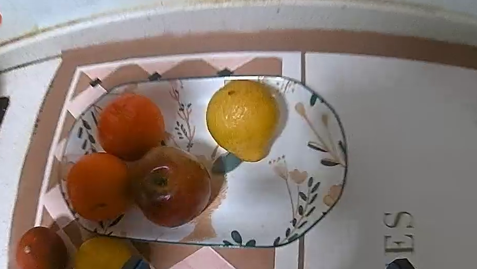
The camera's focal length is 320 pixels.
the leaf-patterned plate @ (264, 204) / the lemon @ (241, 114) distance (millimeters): 81
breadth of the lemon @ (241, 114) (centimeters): 5.8
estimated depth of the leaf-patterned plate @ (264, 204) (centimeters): 27.9
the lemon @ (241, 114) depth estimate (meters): 0.247
